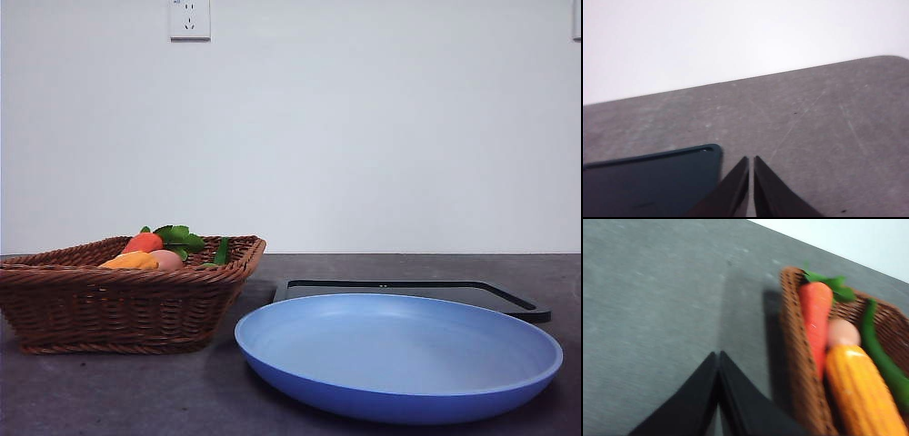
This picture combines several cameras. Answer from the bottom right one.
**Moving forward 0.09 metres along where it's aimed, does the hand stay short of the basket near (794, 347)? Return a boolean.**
True

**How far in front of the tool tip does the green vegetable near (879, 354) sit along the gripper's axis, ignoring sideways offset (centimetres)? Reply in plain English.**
Projected onto the approach axis, the distance from the fingertips to the green vegetable near (879, 354) comes to 19.4 centimetres.

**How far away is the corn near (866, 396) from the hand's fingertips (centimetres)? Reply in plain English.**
From the end effector fingertips to the corn near (866, 396) it is 18.9 centimetres.

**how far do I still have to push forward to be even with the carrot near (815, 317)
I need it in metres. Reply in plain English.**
In the pointing direction, the distance still to close between the jaws and the carrot near (815, 317) is 0.193 metres.

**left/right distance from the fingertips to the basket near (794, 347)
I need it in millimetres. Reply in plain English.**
The sideways correction needed to align the end effector with the basket near (794, 347) is 71 millimetres right.

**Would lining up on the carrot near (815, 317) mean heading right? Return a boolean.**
True

